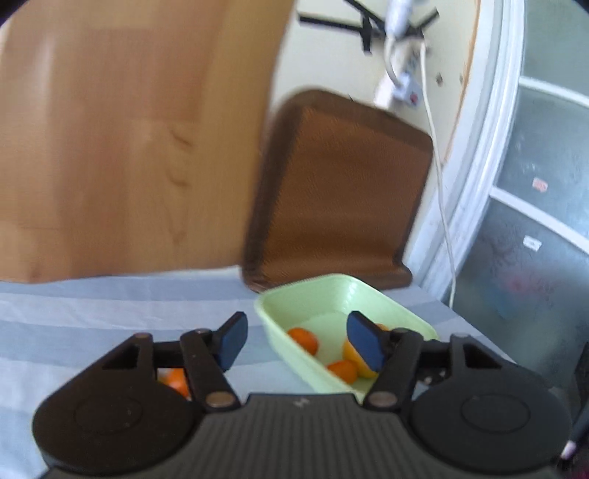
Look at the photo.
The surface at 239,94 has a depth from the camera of 12.1 inches.
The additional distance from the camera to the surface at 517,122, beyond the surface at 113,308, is 5.0 inches.
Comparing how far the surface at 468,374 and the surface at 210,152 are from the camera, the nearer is the surface at 468,374.
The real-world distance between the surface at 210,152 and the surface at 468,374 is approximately 14.2 inches.
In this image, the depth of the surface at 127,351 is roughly 3.0 inches.
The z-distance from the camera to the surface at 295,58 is 12.5 inches.
